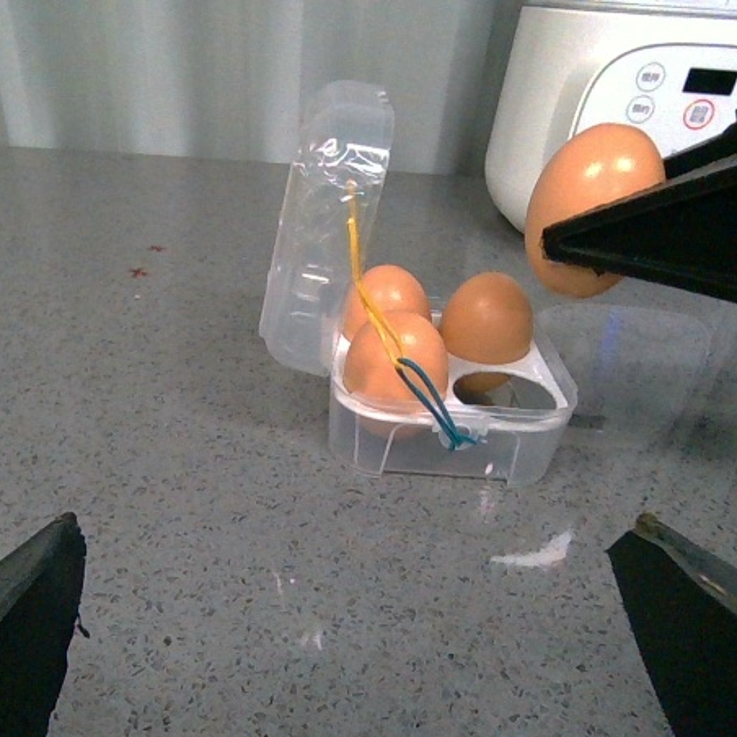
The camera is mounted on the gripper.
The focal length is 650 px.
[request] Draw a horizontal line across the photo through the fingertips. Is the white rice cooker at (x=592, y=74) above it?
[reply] Yes.
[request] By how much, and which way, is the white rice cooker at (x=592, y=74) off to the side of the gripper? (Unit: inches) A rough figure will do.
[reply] My estimate is 7 in to the right.
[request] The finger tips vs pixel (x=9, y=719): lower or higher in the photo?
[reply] The finger tips are higher in the photo.
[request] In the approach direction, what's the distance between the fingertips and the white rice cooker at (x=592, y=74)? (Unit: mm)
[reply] 393 mm ahead.
